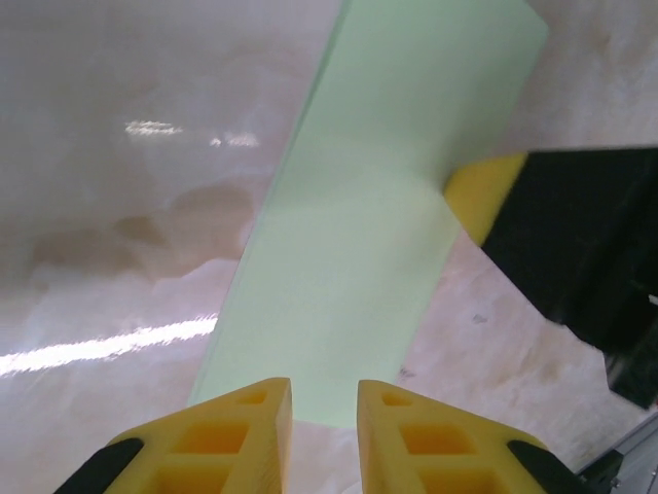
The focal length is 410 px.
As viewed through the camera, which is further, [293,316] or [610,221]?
[293,316]

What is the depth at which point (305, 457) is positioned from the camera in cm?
17.8

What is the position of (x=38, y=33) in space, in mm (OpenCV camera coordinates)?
(-64, -49, 90)

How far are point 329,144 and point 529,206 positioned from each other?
0.218 ft

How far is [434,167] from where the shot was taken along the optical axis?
166 millimetres

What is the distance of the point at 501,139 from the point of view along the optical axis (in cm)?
18.2

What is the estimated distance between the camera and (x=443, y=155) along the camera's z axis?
167 millimetres

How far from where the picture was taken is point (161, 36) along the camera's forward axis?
0.334ft

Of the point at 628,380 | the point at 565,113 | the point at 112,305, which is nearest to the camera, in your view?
the point at 628,380

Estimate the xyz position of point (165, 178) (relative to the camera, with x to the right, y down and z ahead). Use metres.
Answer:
(-0.044, -0.020, 0.113)

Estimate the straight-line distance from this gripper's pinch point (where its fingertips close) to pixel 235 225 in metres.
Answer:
0.061

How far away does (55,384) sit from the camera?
114mm

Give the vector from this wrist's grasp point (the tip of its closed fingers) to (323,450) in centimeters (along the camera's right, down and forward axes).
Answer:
(0.0, 5.6, 8.9)

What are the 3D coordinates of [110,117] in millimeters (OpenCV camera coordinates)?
(-54, -34, 102)

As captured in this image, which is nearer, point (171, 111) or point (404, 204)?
point (171, 111)

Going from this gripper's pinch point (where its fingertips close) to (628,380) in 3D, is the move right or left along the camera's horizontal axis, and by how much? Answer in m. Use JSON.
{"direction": "right", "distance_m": 0.069}

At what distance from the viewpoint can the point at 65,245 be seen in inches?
4.15

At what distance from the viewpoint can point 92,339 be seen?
0.381ft

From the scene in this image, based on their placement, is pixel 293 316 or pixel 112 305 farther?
pixel 293 316

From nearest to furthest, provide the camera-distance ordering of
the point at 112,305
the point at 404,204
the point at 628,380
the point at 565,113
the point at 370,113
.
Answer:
1. the point at 628,380
2. the point at 112,305
3. the point at 370,113
4. the point at 404,204
5. the point at 565,113

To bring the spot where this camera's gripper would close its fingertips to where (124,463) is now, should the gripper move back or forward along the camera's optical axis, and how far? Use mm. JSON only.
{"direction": "back", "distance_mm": 36}

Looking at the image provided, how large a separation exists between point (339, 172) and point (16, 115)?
3.61 inches

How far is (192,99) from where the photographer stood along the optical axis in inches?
4.34

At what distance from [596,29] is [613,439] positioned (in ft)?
1.396

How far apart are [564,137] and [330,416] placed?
18.3 cm

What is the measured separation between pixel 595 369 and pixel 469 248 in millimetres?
235
